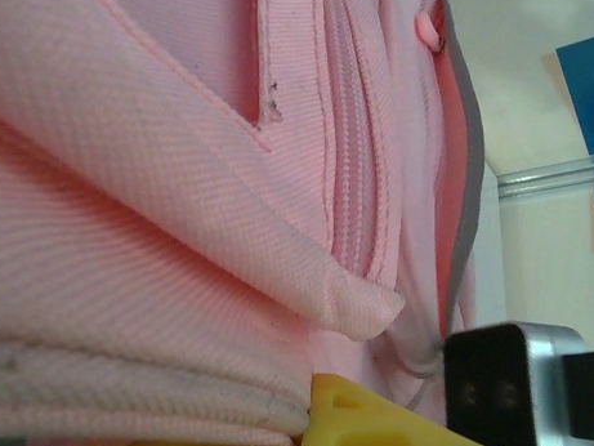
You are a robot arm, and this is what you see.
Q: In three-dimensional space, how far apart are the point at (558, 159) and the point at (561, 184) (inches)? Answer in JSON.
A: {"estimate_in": 2}
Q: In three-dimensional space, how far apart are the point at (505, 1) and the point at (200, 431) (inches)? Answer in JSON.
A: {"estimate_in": 21}
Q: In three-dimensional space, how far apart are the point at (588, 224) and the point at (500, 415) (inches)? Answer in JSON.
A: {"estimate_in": 27}
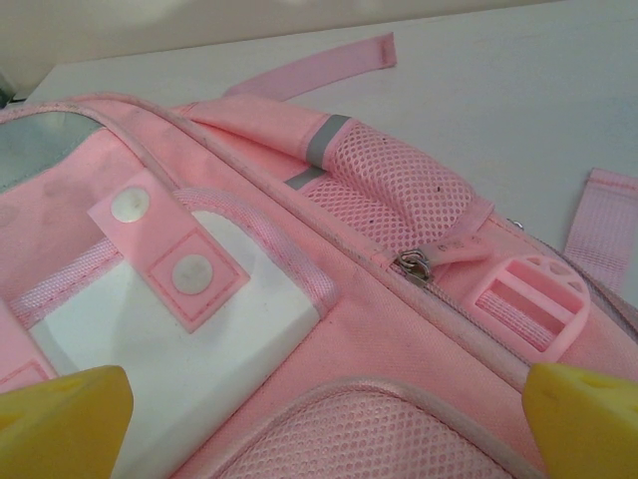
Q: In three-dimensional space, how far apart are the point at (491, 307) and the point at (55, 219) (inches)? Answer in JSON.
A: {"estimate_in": 6}
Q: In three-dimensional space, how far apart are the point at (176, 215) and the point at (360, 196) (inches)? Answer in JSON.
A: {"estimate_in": 3}
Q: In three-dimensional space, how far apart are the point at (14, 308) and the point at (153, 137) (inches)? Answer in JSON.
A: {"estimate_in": 4}
